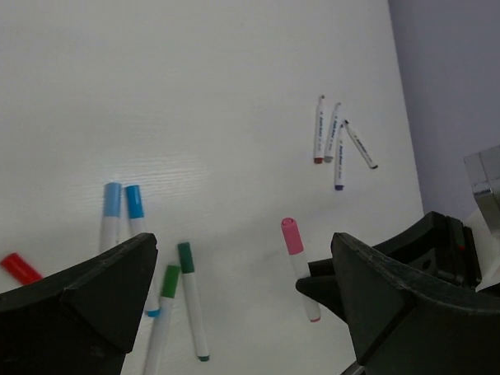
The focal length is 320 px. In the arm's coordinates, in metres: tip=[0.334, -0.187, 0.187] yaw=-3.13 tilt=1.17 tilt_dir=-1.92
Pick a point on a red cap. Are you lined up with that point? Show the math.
Red cap: at (12, 263)
Going straight down, the gripper lands at: (122, 245)
Gap right in the picture ≈ -0.079 m
Gap up in the picture ≈ -0.014 m
Picture right, in the arm's axes = (cos(yaw), sin(yaw)) = (cos(-3.13), sin(-3.13)) = (-1.000, -0.012)
Picture up, in the arm's axes = (-sin(yaw), cos(yaw)) = (0.012, -1.000)
Move = gap right · picture right + gap up · picture up = -0.079 · (-1.000, -0.012) + (-0.014) · (0.012, -1.000) = (0.079, 0.015) m
Target = tip + move = (0.334, -0.187) + (0.079, 0.015) = (0.413, -0.172) m
Distance to move = √(0.079² + 0.015²) = 0.080 m
Lined up (within 0.02 m)? 0.080 ≥ 0.02, so no
